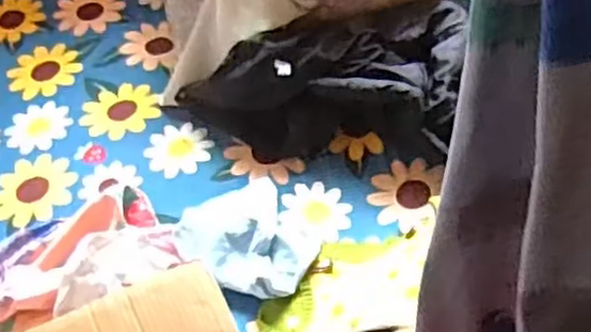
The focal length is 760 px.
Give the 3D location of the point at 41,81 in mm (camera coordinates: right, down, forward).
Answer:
(-537, -178, 1635)

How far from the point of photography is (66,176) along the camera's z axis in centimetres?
145.0

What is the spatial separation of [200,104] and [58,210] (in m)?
0.33

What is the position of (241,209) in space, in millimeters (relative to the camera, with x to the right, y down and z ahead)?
(-92, 75, 1301)

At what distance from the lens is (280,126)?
1.43m

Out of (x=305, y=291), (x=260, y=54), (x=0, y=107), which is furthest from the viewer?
(x=0, y=107)

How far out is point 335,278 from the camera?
1202mm

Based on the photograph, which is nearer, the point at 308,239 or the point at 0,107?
the point at 308,239

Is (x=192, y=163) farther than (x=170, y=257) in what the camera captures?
Yes

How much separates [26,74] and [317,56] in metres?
0.66

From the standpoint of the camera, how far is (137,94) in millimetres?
1583

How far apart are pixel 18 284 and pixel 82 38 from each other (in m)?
0.67

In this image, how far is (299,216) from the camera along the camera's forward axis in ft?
4.23

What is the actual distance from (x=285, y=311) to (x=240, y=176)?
312 millimetres

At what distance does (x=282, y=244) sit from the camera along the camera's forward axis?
4.009 ft

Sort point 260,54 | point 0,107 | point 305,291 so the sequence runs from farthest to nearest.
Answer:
point 0,107
point 260,54
point 305,291

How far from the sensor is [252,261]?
3.947 feet

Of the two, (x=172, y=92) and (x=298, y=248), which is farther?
(x=172, y=92)

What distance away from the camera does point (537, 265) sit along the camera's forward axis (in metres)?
0.24

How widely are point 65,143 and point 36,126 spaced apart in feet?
0.29

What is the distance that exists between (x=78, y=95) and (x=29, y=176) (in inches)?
8.91

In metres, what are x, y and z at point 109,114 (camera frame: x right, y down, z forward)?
(-0.374, -0.103, 1.547)

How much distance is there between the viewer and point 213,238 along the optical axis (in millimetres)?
1244
